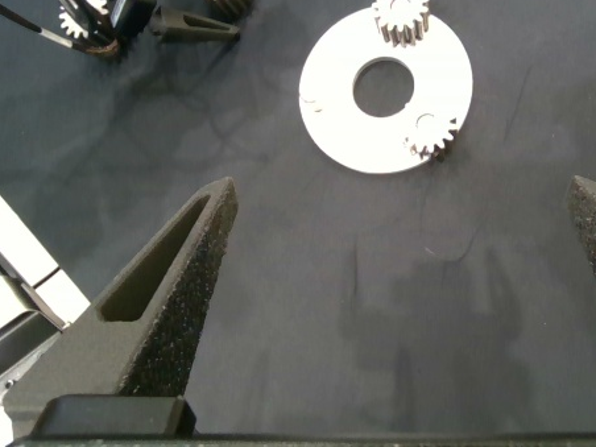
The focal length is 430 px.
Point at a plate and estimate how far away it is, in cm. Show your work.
Pixel: (330, 104)
Edges: (301, 83), (470, 103)
Size in the image = sqrt((470 - 301)^2 + (103 - 83)^2) = 170 px
Real size: about 13.5 cm
Distance = focal length * real size / size in the image = 430 * 13.5 / 170 = 34.1 cm
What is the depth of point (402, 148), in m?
0.33
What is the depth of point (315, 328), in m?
0.34
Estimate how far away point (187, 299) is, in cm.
9.0
